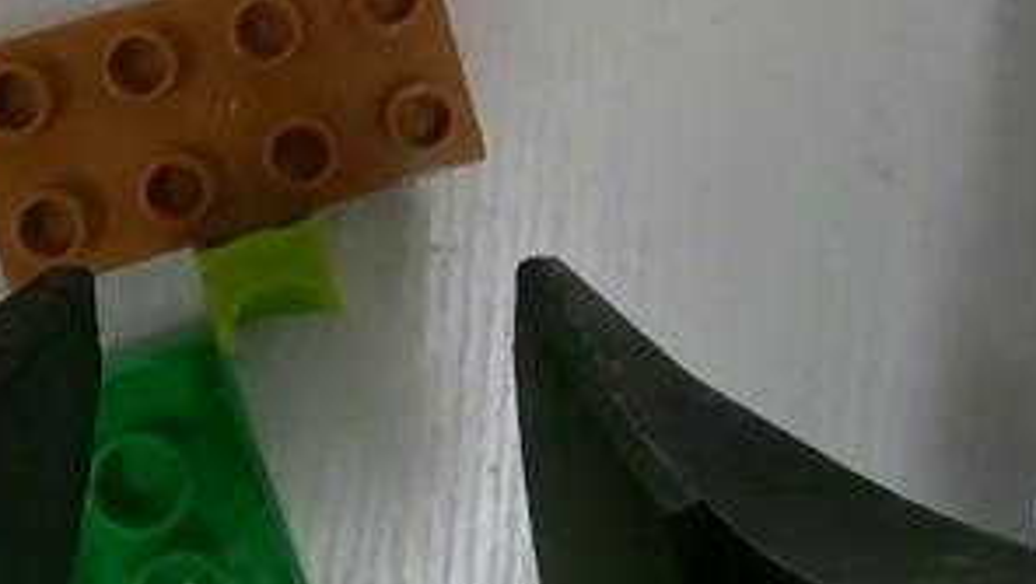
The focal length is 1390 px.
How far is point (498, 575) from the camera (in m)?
0.190
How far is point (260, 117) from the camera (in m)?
0.175
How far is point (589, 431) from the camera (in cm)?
9.8
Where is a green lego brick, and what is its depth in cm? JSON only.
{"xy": [264, 274], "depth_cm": 17.1}
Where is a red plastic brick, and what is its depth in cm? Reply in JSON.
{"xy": [232, 106], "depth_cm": 17.5}
